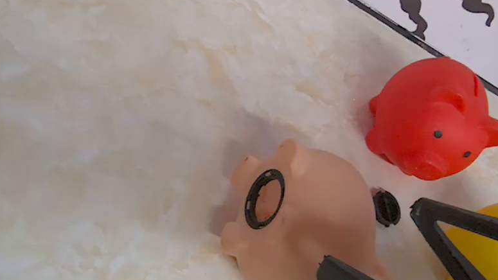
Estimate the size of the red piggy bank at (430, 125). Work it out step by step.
Actual span ~ 11.1 cm
Edge pixels: (397, 72), (460, 171)
Span in the image = sqrt((460 - 397)**2 + (171 - 72)**2) = 117 px
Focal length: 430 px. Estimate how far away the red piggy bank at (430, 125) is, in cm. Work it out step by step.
Depth = focal length * actual span / span in the image = 430 * 11.1 / 117 = 40.8 cm
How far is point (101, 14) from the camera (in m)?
0.387
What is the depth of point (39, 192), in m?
0.313
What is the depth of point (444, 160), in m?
0.413
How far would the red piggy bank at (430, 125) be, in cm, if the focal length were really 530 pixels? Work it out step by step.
Depth = focal length * actual span / span in the image = 530 * 11.1 / 117 = 50.3 cm
